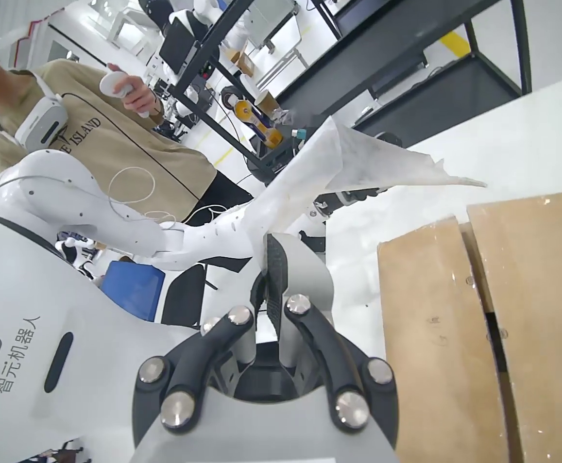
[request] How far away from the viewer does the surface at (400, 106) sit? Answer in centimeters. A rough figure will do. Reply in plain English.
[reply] Along the camera's viewing axis, the surface at (400, 106) is 100 cm out.
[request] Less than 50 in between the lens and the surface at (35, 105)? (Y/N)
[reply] Y
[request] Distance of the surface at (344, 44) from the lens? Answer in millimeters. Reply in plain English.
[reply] Seen from the camera, the surface at (344, 44) lies at a depth of 818 mm.
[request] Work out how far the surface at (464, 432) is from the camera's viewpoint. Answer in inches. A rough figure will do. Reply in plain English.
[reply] In camera coordinates, the surface at (464, 432) has a depth of 8 in.
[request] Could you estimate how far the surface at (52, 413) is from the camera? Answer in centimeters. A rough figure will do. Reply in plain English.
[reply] From where the picture was taken, the surface at (52, 413) is about 23 cm away.
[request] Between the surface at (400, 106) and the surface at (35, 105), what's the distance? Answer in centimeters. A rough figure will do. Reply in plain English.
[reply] The surface at (400, 106) and the surface at (35, 105) sit about 126 cm from each other.
